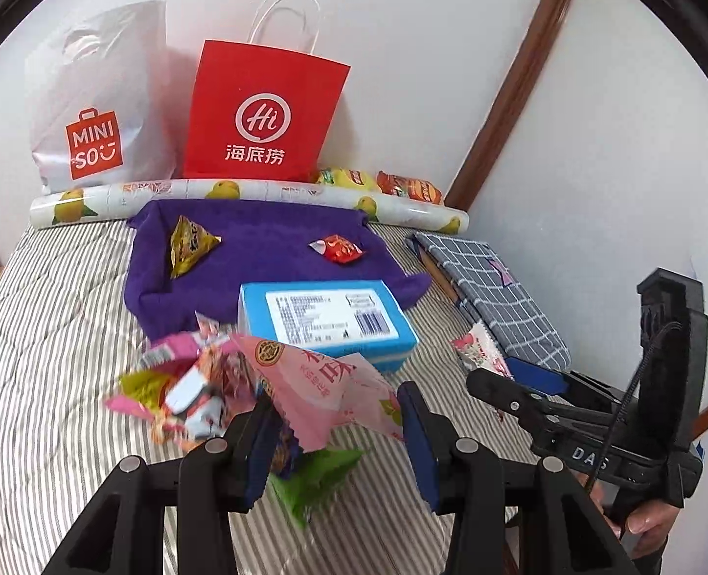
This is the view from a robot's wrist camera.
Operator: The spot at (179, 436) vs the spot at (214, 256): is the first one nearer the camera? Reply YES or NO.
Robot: YES
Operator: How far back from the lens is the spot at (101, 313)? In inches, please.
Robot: 9.2
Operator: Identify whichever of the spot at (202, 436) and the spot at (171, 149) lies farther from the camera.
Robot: spot at (171, 149)
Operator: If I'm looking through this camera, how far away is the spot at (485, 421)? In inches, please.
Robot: 12.1
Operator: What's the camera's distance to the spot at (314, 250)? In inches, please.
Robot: 17.1
